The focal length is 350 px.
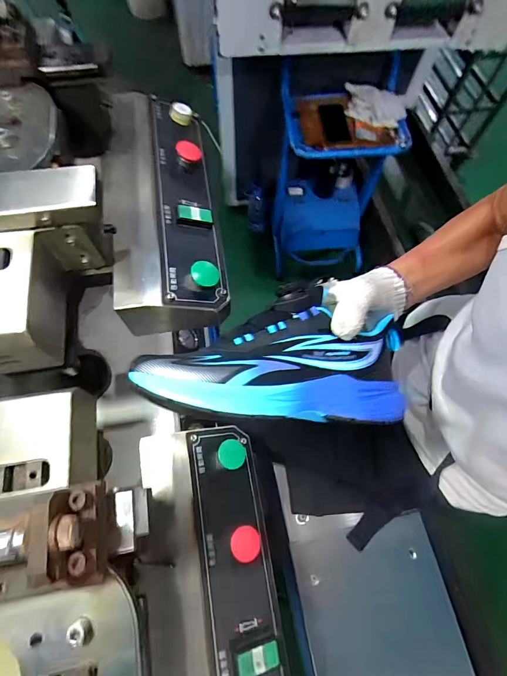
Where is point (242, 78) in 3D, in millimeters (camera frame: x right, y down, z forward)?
(-32, -768, 1032)

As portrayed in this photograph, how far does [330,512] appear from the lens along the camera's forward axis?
0.601m

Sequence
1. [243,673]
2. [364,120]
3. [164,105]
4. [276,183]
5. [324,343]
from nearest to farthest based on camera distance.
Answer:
[324,343] → [243,673] → [164,105] → [364,120] → [276,183]

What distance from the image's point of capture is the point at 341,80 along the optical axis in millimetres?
1178

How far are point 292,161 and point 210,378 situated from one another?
4.124 feet

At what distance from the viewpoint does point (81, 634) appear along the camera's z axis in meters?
0.309

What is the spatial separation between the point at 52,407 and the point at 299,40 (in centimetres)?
95.7

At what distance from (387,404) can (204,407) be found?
17.0 cm

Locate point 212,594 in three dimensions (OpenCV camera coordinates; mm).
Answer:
(-50, 311, 423)

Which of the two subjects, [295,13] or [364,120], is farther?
[364,120]

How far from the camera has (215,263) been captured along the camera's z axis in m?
0.483

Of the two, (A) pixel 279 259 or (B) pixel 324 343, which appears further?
(A) pixel 279 259

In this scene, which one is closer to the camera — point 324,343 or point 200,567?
point 324,343

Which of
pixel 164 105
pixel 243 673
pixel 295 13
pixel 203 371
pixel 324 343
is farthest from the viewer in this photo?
pixel 295 13

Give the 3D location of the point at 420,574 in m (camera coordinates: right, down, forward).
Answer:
(0.300, 0.426, 0.626)

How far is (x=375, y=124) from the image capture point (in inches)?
42.86

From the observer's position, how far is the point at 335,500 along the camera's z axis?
0.599 meters

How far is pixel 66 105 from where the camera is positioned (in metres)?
0.473

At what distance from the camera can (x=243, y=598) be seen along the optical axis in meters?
0.431

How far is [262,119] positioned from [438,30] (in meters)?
0.581

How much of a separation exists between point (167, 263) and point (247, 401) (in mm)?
281

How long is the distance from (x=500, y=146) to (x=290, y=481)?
1.737 meters

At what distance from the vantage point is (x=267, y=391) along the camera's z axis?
10.94 inches
